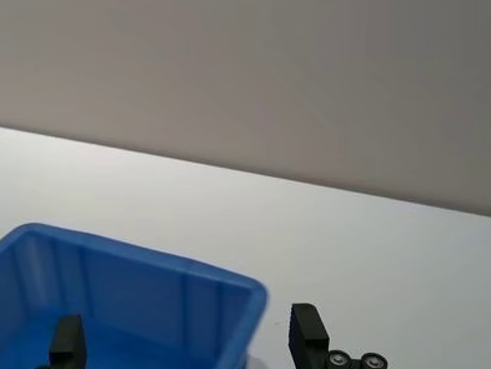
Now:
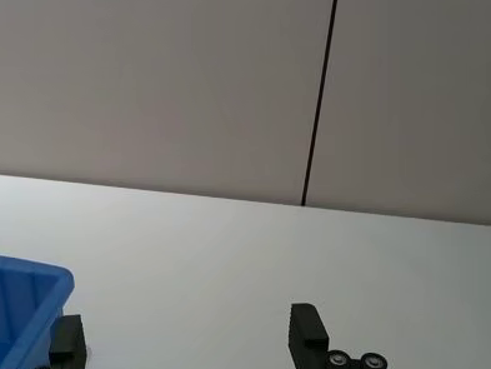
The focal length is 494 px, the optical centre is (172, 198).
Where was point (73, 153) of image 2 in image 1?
[235, 138]
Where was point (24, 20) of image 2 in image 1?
out of view
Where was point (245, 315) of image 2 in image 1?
[450, 352]
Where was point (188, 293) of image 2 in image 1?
[375, 314]
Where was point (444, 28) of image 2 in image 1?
out of view
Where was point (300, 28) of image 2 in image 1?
out of view
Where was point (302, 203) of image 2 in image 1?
out of view
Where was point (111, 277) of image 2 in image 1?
[284, 284]
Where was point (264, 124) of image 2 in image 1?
[471, 120]
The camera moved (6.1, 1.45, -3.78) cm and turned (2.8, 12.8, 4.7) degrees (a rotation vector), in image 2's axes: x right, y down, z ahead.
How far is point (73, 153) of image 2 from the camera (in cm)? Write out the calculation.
Match in image 1: (235, 138)
Lens distortion: small
Without the rotation = (235, 138) rotated by (-2.8, -12.8, -4.7) degrees = (120, 162)
Disparity in x = 120 - 73 = 47 px
Pixels from centre = 120 - 172 = -52 px
Depth = (focal length * move right - pixels from centre * move ahead) / disparity = (494 * 6.1 - (-52) * (-3.78)) / 47 = (3013.4 - 196.56) / 47 = 2816.84 / 47 = 59.9 cm
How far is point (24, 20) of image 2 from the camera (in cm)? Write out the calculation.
Match in image 1: out of view, so can't triangulate
Estimated depth ≈ 52.5 cm
